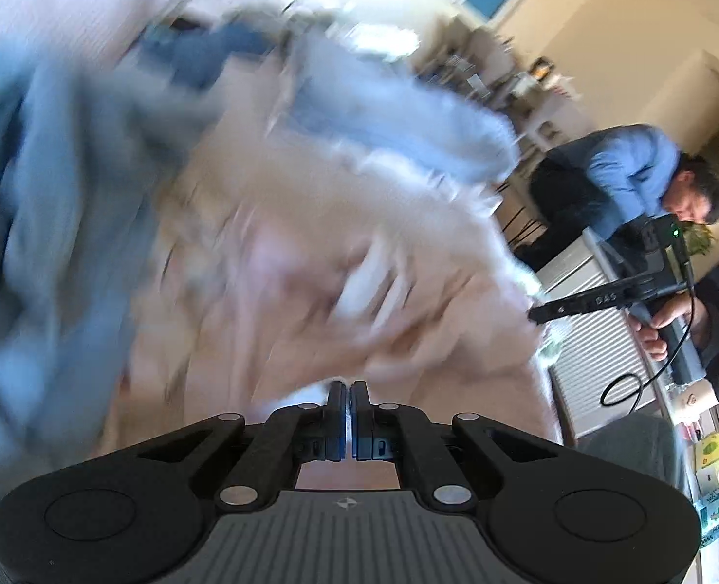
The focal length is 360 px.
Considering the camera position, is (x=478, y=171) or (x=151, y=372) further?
(x=478, y=171)

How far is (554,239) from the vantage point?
1001 mm

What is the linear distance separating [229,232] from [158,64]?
22.2cm

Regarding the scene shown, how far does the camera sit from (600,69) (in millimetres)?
2415

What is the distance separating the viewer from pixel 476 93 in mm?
2408

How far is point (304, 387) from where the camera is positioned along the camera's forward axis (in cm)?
22.2

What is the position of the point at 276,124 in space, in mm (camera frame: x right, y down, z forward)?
(-86, -178, 350)

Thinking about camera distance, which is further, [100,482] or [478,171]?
[478,171]

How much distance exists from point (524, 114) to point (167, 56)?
2.75 m

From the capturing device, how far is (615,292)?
0.28 meters

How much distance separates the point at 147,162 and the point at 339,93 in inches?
9.56

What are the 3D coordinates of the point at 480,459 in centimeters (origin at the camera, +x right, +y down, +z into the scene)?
(2.8, 3.8, 7.3)

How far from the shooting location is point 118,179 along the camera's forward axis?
136 mm

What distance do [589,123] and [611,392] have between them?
7.402 ft

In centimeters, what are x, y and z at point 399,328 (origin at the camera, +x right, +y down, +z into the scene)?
(3.1, 2.8, 28.0)

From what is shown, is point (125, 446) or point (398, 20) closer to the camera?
point (125, 446)

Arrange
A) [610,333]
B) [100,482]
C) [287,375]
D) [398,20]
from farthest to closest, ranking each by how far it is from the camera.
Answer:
[398,20], [610,333], [287,375], [100,482]

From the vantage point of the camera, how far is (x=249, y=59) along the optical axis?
45.3cm

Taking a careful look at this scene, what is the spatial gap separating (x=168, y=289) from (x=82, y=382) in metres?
0.08

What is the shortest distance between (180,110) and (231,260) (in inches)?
4.62

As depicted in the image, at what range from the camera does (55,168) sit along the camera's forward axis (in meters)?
0.10

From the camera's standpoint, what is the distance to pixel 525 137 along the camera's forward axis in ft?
7.70

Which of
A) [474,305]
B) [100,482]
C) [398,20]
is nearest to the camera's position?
[100,482]
